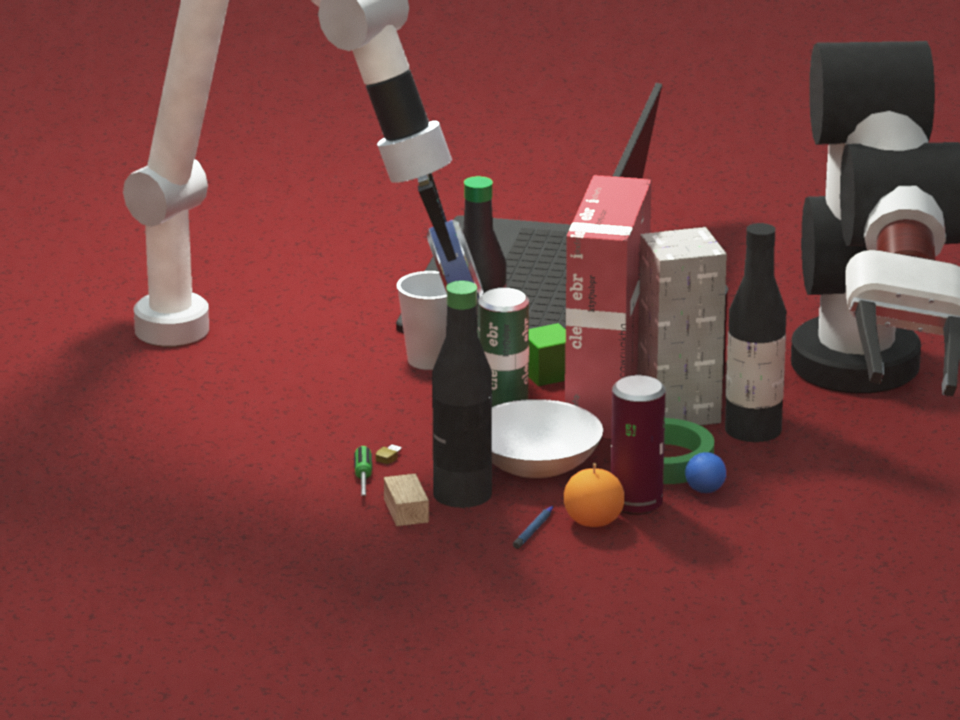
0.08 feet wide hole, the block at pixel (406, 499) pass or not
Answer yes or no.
No

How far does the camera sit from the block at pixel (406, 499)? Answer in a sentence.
The range from the camera to the block at pixel (406, 499) is 10.9 feet.

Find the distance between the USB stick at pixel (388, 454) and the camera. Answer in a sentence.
The camera is separated from the USB stick at pixel (388, 454) by 11.3 feet.

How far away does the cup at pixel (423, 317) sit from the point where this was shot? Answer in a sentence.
The cup at pixel (423, 317) sits 11.8 feet from the camera.

